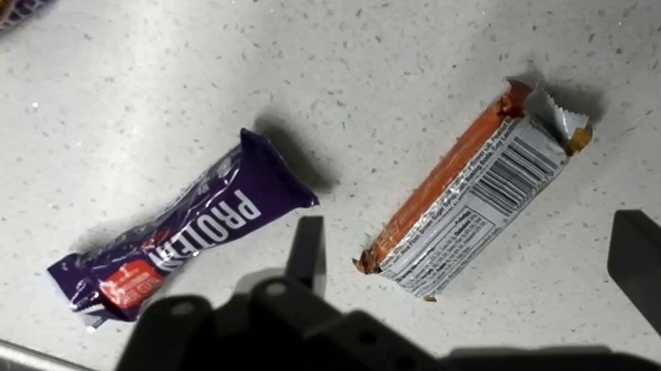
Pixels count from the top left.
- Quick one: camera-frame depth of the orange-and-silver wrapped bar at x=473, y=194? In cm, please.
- 22.6 cm
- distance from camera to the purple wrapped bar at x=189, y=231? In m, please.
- 0.247 m
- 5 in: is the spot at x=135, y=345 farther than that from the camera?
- no
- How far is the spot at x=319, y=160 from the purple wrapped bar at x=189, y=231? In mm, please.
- 67 mm
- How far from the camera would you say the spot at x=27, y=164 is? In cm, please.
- 27.2 cm
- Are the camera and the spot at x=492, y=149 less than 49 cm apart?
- yes
